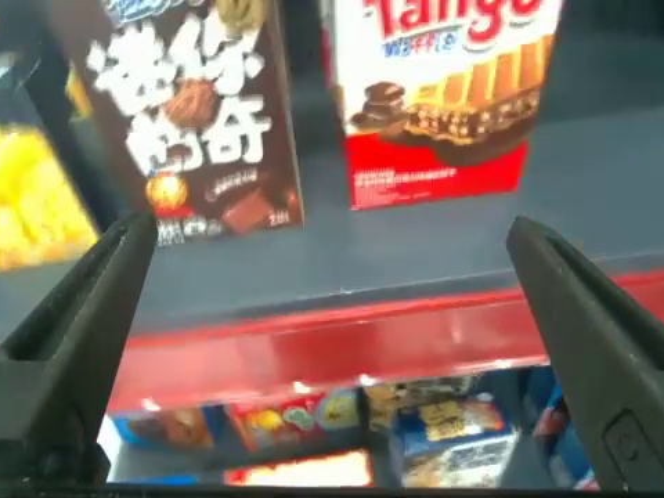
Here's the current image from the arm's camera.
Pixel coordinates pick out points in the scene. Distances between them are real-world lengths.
The distance of the spot at <244, 69> from the spot at <303, 299> is about 0.109 m.
The segment joining the spot at <649, 385> and the spot at <29, 352> has a length of 0.104 m.
Looking at the spot at <244, 69> and the spot at <649, 385>, what sits nearer the lens is the spot at <649, 385>.
The vector from the spot at <479, 339> to the spot at <325, 129> has a length of 0.194 m.
With the spot at <29, 352> set to zero depth, the spot at <303, 299> sits at 0.148 m.
